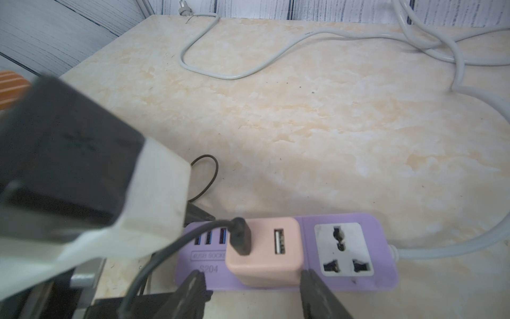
Input: If the power strip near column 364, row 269 were turned to face the pale pink plug adapter, would it be facing to the left or right in the photo?
A. left
B. right
Output: A. left
Input: Turning the image 90 degrees counterclockwise, in which half would the power strip land, top or bottom?
A. bottom
B. top
Output: B. top
